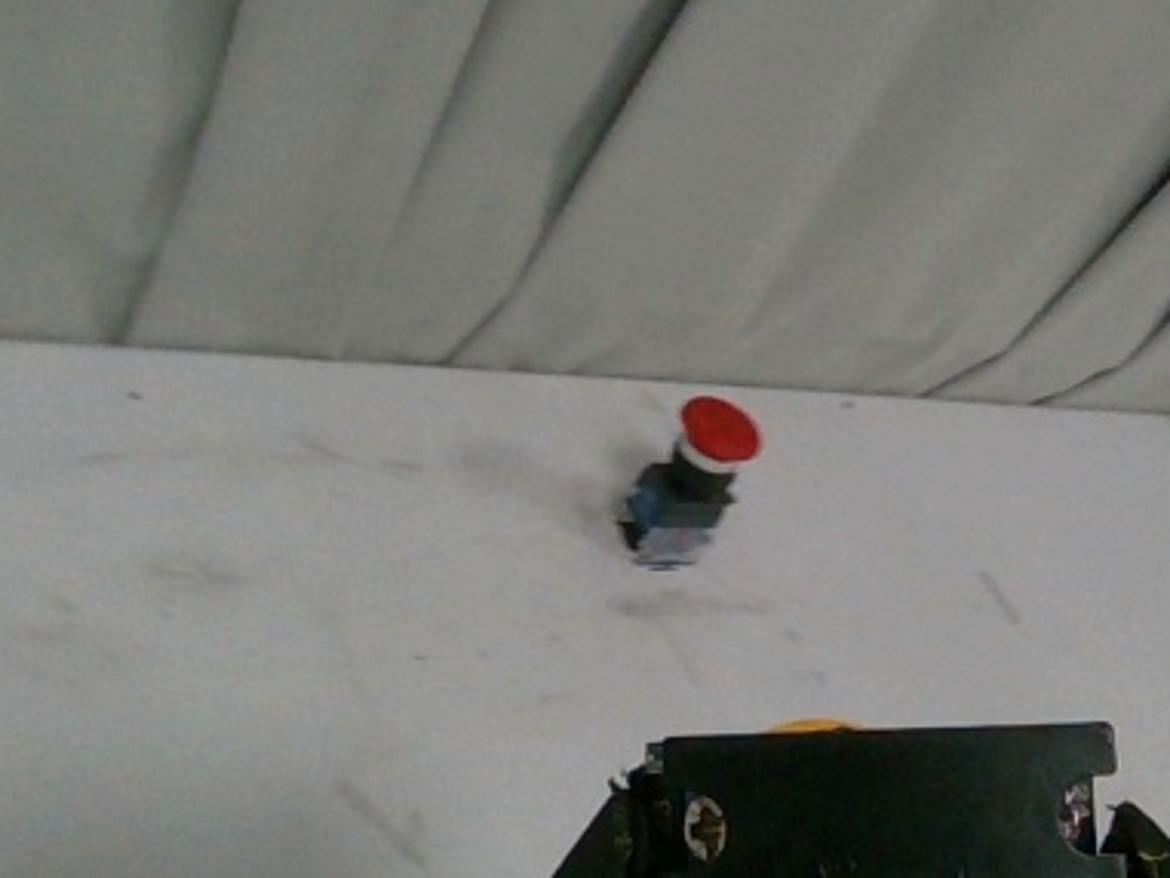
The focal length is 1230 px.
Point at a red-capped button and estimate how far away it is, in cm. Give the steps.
Position in the image: (720, 431)
Edge pixels: (691, 402), (748, 459)
Size in pixels = √((748 − 691)² + (459 − 402)²) = 81 px
Actual size ≈ 3.5 cm
Distance = focal length × actual size / size in pixels = 1230 × 3.5 / 81 = 53.1 cm
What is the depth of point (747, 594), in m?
0.58
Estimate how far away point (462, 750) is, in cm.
44.2
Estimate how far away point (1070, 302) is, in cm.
74.7
